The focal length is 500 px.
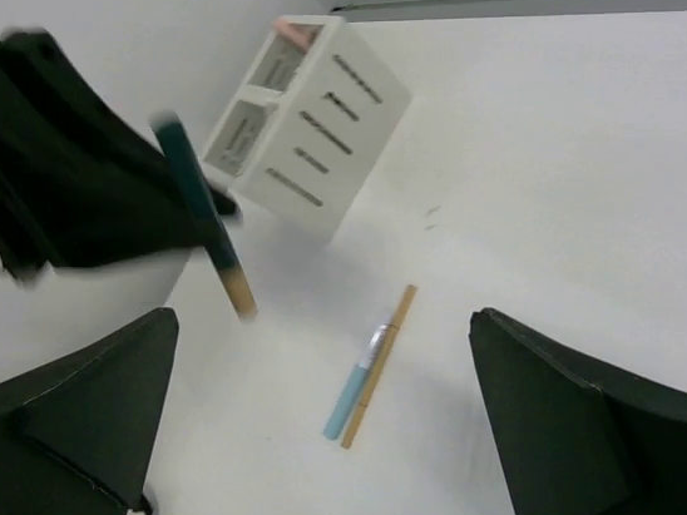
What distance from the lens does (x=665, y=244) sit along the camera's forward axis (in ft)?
1.093

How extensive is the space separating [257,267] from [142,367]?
0.483 meters

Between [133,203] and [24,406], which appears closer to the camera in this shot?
[24,406]

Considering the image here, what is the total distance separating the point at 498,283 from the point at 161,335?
31.6 centimetres

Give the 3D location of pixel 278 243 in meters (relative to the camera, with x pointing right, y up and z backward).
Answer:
(-0.078, 0.017, -0.591)

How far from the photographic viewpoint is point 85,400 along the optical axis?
9.2cm

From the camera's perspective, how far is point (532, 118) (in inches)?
17.08

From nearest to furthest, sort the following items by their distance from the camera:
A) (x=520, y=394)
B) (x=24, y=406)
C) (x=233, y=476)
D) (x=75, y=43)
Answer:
1. (x=24, y=406)
2. (x=520, y=394)
3. (x=233, y=476)
4. (x=75, y=43)

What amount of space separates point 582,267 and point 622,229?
1.48 inches

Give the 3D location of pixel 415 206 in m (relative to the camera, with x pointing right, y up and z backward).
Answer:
(0.070, 0.050, -0.482)

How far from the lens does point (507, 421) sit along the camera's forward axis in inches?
4.83

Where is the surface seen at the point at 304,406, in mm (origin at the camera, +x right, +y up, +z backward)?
(-38, -143, -476)

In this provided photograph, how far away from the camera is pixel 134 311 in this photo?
0.767m

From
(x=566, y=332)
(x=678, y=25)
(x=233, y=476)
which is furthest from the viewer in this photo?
(x=233, y=476)

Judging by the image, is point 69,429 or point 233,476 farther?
point 233,476

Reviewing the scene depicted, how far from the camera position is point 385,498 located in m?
0.391

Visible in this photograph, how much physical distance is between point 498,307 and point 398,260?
0.112 meters

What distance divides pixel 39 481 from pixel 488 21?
0.552m

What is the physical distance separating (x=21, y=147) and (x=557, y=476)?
22.0 cm

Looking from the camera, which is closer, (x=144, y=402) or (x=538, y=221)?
(x=144, y=402)

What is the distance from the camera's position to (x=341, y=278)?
50.6 cm

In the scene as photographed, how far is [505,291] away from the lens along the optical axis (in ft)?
1.284

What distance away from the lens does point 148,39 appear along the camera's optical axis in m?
0.672
